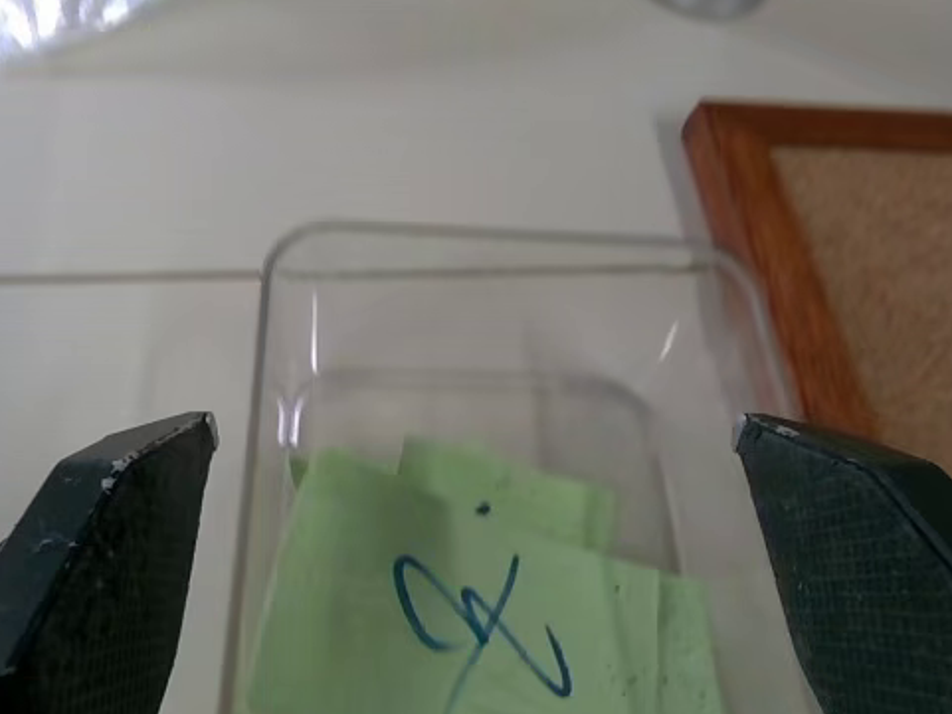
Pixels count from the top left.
> How long is the green note seen at (547, 507) in reality?
5.0 centimetres
> Which one is deeper in the image, the still-pinned light-green paper note seen at (353, 675) or the green note seen at (547, 507)?
The green note
